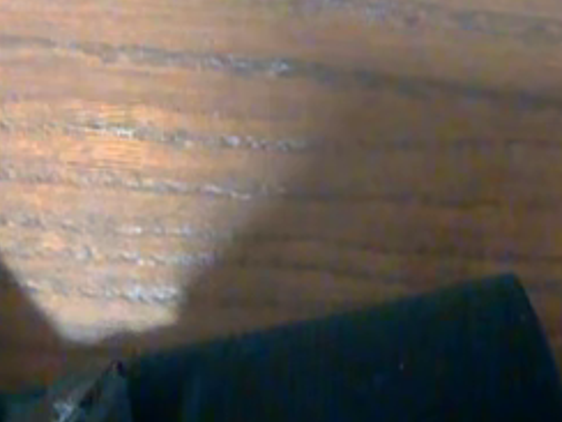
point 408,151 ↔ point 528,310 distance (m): 0.027
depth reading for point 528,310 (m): 0.096
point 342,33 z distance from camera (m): 0.108
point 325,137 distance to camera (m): 0.108
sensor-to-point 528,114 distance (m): 0.101
